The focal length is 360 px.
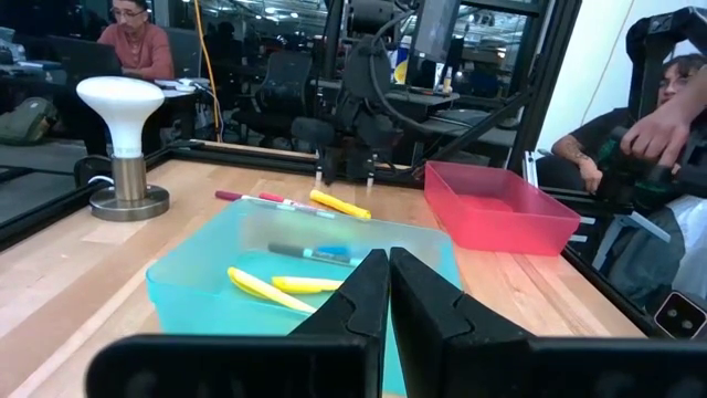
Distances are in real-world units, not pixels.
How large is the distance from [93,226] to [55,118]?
3742 millimetres

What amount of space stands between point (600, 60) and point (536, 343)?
343.6 cm

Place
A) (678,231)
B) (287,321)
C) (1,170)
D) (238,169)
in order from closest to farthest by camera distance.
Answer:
(287,321)
(238,169)
(678,231)
(1,170)

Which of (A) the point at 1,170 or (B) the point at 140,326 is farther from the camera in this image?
(A) the point at 1,170

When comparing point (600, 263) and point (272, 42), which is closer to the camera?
point (600, 263)

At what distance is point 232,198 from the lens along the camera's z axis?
0.592 metres

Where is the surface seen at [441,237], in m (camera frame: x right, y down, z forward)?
(0.097, 0.039, 0.411)

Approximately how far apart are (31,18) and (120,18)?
1.219m

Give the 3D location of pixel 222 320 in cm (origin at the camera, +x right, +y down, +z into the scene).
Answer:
(-10.0, 8.7, 26.6)

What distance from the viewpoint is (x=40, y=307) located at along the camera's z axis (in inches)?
12.36

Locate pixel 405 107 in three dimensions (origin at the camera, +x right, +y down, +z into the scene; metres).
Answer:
(0.164, -0.317, 1.196)

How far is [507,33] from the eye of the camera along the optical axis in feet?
11.701

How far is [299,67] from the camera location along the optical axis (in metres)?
3.119

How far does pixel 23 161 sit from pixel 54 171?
35.8cm

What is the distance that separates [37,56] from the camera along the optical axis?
2.272m

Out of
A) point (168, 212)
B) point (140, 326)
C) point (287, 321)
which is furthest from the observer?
point (168, 212)

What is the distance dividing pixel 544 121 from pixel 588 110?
2.587m

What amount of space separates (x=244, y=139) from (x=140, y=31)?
1.101 meters

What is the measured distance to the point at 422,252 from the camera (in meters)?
0.422

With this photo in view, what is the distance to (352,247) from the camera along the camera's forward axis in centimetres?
44.7

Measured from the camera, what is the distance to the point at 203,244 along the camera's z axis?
1.135 feet

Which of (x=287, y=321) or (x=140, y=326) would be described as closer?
(x=287, y=321)

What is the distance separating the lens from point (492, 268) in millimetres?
499
